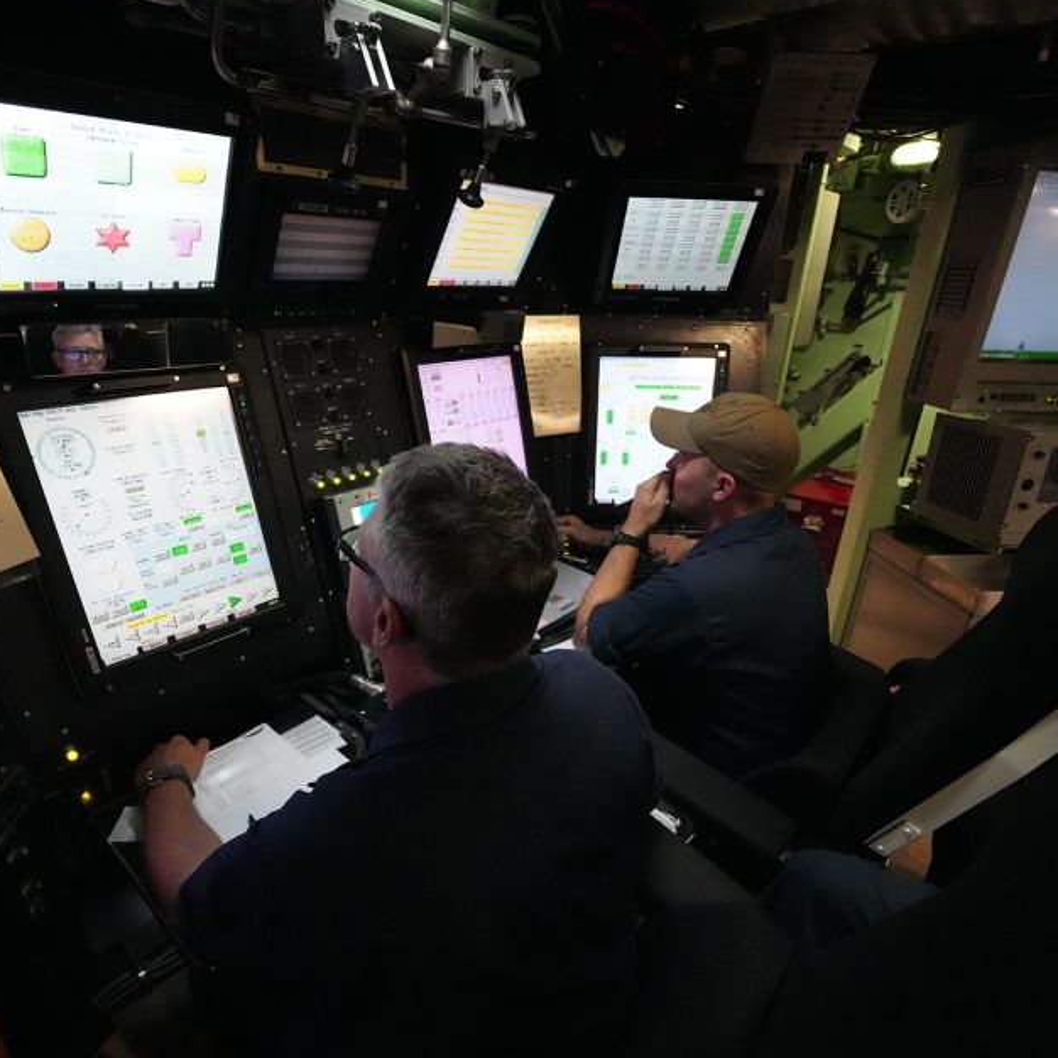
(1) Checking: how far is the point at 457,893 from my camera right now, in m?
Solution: It's about 0.717 m away.
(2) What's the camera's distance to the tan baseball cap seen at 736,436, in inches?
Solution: It's 53.0 in away.
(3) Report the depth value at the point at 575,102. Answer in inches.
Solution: The point at 575,102 sits about 53.7 in away.
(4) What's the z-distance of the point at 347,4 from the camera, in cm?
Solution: It's about 99.9 cm away.
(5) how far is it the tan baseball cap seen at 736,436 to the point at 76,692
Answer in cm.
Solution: I get 106.1 cm.
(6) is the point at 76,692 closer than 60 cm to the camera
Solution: nope
